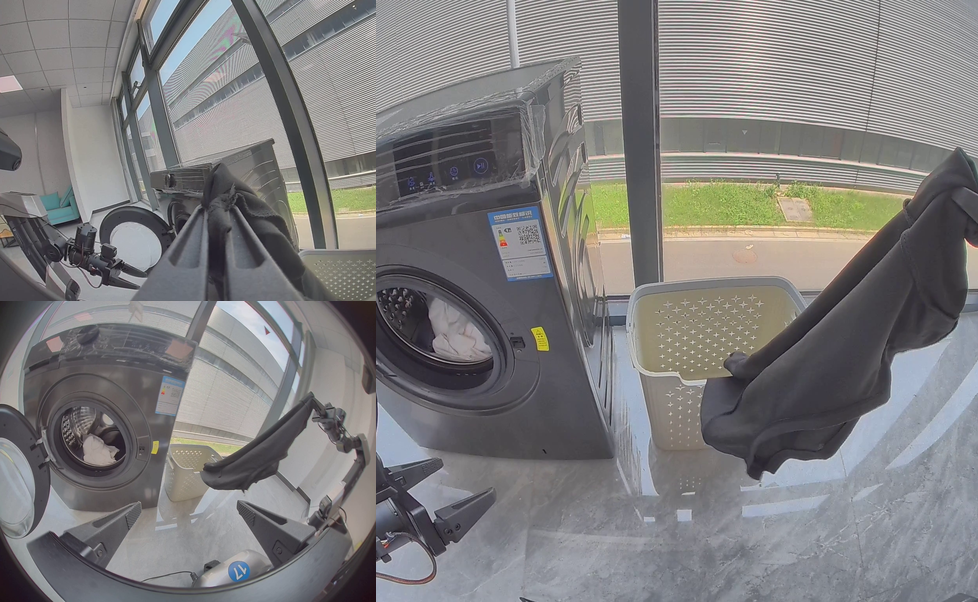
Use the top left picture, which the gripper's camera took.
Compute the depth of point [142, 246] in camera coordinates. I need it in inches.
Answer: Roughly 35.0 in.
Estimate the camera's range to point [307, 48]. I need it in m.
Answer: Roughly 0.535 m.
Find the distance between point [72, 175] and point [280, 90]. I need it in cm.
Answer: Roughly 448.5 cm.
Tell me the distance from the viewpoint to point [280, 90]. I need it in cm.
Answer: Roughly 59.7 cm.
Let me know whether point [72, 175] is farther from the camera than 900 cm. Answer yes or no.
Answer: No.
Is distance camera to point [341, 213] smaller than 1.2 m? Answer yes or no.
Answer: Yes.
